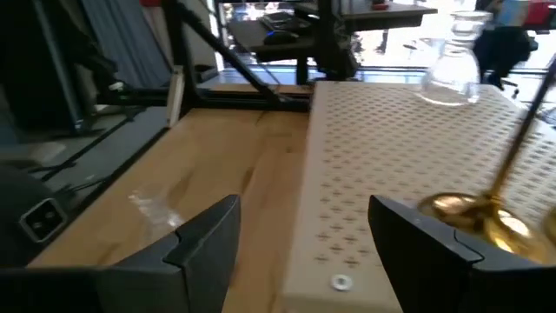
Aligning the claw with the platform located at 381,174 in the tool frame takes 6.6 centimetres to the right and 3.4 centimetres down.
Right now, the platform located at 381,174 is 12.7 centimetres from the gripper tips.
